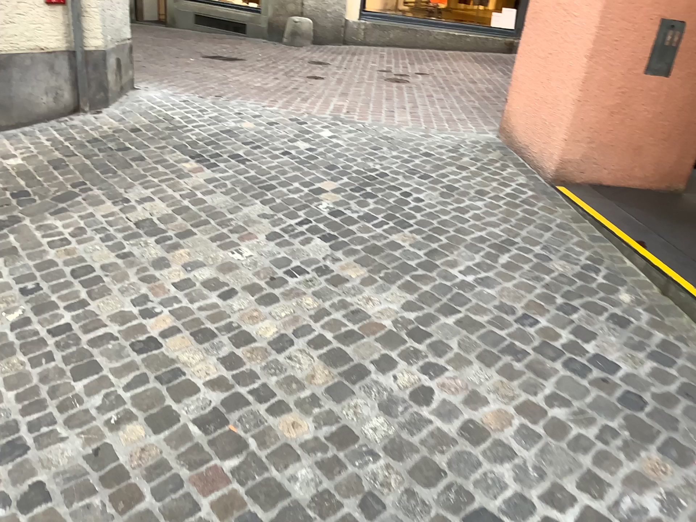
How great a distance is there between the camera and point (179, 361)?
212 centimetres

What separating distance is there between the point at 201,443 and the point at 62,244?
156cm

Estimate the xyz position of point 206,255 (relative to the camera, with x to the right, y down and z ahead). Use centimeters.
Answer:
(-65, -3, 278)

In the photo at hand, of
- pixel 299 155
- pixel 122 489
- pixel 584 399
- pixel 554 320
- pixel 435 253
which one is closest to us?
pixel 122 489

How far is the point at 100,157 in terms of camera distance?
12.6ft

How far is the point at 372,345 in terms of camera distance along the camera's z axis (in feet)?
7.35

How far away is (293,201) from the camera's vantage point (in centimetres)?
332

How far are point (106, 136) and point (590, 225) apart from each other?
3315mm

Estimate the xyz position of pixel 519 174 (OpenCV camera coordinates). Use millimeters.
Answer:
(1187, -586, 3867)

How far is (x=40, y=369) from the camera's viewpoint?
2035 millimetres

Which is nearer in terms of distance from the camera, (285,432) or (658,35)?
(285,432)

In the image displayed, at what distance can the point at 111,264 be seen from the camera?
270cm

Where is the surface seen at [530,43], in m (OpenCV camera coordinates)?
(1.31, -1.51, 4.01)

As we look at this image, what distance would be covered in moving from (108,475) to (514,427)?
1.26 m

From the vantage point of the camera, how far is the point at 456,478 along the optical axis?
67.2 inches

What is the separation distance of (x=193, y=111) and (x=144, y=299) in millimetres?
2717

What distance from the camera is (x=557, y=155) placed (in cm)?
364

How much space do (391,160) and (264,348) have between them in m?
2.16

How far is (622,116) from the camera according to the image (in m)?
3.45

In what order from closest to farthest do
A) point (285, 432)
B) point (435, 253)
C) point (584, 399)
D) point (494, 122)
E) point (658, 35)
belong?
point (285, 432) < point (584, 399) < point (435, 253) < point (658, 35) < point (494, 122)

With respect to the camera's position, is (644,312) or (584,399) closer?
(584,399)

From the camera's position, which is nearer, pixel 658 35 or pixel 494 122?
pixel 658 35

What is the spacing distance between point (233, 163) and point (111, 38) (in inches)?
61.3
